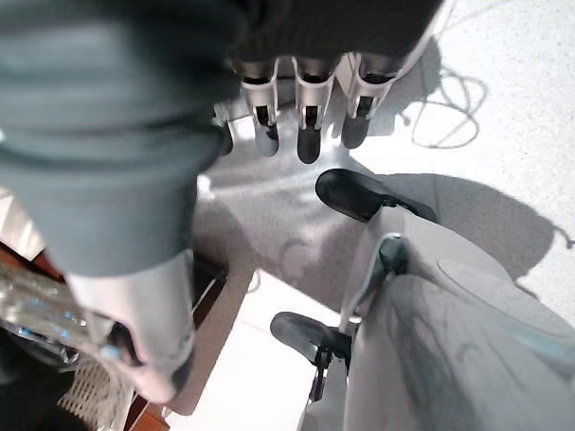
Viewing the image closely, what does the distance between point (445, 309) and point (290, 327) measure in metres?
0.499

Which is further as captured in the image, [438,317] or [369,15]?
[438,317]

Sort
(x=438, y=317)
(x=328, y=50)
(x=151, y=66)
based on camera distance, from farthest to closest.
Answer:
(x=438, y=317) > (x=328, y=50) > (x=151, y=66)

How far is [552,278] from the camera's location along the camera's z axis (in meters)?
0.567

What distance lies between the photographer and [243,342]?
0.658m

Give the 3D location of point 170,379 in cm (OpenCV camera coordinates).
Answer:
(-3.0, 4.2, 7.4)

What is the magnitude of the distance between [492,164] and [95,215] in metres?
0.635

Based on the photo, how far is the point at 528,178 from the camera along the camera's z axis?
54.2cm

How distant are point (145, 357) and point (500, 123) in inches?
25.02

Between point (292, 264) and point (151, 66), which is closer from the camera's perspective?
point (151, 66)

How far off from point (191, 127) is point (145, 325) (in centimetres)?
4.5

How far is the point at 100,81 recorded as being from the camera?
0.045 metres

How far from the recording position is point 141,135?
51mm

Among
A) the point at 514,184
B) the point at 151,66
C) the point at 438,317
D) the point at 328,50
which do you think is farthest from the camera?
the point at 514,184

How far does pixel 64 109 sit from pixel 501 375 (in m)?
0.128

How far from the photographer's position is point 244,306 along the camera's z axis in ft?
2.148

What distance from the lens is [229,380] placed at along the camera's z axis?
68.7 cm

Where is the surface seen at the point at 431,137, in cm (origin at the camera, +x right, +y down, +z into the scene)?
(25.2, -13.6, 55.3)

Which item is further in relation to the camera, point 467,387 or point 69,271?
point 467,387

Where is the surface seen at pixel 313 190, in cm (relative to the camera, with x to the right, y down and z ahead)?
(4.8, -4.6, 57.3)

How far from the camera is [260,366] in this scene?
655 mm

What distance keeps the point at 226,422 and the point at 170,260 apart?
0.845 metres

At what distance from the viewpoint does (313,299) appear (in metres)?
0.616
